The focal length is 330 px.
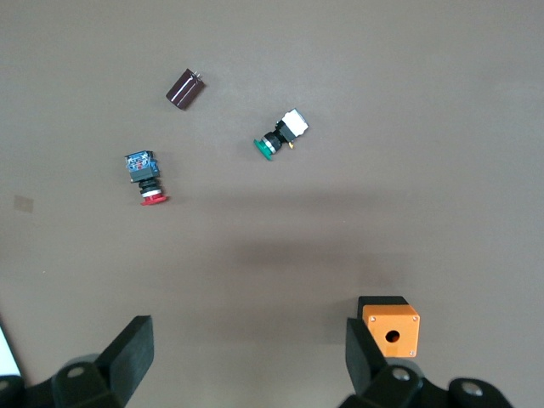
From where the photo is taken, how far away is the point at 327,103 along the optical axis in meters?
0.489

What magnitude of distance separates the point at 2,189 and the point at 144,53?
0.313 metres

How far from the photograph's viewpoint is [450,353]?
57.4 centimetres

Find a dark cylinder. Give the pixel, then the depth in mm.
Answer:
(185, 89), 464 mm

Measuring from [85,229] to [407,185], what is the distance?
0.520 meters

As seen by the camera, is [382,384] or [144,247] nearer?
[382,384]

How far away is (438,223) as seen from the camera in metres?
0.527

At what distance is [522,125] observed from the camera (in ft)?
1.627

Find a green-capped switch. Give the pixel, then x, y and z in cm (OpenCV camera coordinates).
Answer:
(280, 136), at (1.0, -10.0, 48.0)

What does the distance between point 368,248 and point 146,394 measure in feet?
1.559

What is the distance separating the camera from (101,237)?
0.532 m

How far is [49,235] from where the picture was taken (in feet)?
1.742

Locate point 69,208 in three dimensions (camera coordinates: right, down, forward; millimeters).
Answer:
(-328, 5, 522)

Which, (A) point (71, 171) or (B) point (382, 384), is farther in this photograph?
(A) point (71, 171)

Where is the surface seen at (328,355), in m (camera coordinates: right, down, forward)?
(0.095, 0.264, 0.575)

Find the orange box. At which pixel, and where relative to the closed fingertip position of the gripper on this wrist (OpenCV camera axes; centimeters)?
[391,327], offset (18.9, 12.6, 33.2)

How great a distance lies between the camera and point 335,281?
547 mm

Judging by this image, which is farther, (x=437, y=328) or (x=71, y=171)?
(x=437, y=328)

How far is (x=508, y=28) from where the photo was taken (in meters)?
0.469

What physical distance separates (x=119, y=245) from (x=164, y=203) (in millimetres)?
105
